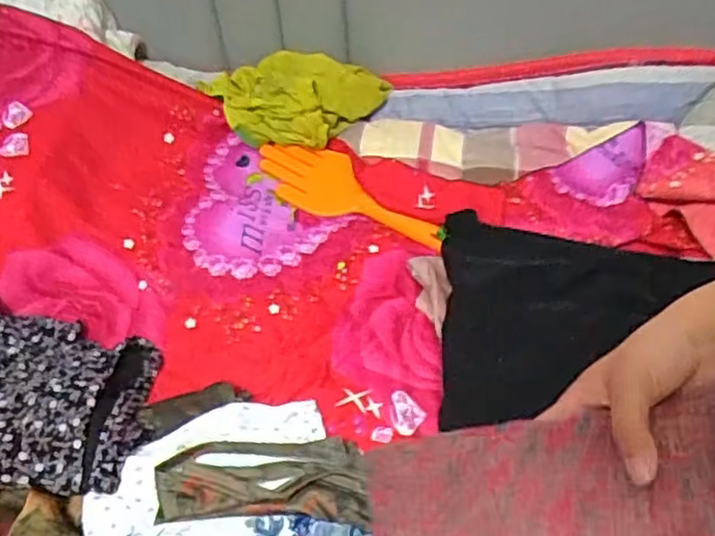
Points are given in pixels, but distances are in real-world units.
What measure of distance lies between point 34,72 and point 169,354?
0.415 metres

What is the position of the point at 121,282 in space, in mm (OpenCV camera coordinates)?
(-275, 17, 800)

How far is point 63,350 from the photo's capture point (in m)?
0.709

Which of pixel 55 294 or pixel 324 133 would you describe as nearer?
pixel 55 294

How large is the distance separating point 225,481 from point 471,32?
73.9 cm

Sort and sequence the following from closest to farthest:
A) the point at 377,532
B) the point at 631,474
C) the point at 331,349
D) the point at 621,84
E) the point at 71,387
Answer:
the point at 631,474, the point at 377,532, the point at 71,387, the point at 331,349, the point at 621,84

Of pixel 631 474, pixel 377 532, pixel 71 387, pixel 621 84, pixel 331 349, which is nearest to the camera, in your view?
pixel 631 474

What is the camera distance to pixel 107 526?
59.1 cm

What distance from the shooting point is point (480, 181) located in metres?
0.851

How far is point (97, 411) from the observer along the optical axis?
2.117 feet

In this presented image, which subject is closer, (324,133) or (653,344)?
(653,344)

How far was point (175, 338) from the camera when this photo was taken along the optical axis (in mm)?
752

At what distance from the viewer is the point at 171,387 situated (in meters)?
0.715

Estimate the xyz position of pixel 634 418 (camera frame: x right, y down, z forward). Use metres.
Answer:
(0.158, 0.086, 0.398)

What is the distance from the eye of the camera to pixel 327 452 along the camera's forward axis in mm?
622

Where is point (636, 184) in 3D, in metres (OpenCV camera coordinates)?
(0.325, -0.097, 0.826)

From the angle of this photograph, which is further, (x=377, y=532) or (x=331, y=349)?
(x=331, y=349)

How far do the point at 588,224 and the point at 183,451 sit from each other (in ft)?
1.679

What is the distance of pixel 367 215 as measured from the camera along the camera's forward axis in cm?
84.7

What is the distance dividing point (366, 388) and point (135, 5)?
0.622m

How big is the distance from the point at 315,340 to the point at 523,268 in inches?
9.65

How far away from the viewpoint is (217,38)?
1.019 metres

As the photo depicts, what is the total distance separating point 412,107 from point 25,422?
0.619 metres
